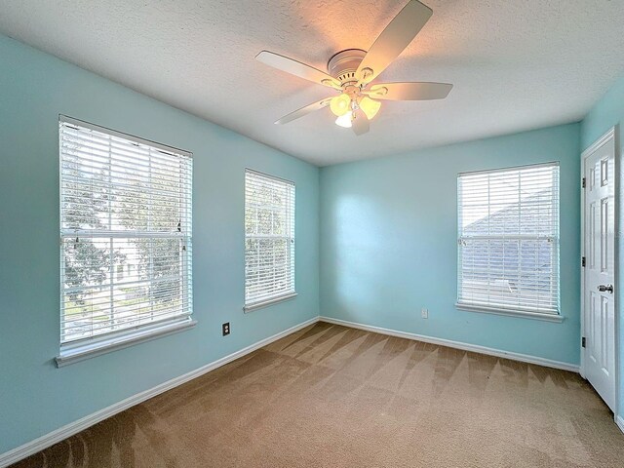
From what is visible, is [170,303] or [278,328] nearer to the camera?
[170,303]

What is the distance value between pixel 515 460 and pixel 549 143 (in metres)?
2.77

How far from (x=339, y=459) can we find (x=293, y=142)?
2920mm

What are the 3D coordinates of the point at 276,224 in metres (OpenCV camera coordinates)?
(-0.46, -0.12, 3.57)

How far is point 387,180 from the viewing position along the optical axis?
371cm

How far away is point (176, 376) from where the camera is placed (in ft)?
7.86

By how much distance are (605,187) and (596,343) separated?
1.28 metres

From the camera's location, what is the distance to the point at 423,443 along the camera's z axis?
174 cm

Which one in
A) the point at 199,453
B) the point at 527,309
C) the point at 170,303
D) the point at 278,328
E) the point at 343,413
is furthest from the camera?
the point at 278,328

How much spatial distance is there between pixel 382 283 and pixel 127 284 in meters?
2.88

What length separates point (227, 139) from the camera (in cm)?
287

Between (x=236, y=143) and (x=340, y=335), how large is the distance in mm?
2668

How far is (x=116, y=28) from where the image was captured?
1.48 metres

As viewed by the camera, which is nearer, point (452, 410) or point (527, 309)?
point (452, 410)

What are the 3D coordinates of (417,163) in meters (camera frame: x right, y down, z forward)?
(1.33, -0.89, 3.49)

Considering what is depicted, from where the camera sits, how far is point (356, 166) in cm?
397

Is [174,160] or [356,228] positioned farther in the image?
[356,228]

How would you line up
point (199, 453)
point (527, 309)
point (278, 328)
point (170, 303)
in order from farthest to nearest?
point (278, 328)
point (527, 309)
point (170, 303)
point (199, 453)

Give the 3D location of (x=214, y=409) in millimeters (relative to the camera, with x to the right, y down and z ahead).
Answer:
(-724, 1313, 2072)

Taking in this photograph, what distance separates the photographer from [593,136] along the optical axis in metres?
2.35

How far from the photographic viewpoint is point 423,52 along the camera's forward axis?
163cm

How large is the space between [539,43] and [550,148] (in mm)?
1645

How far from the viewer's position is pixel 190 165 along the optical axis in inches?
100
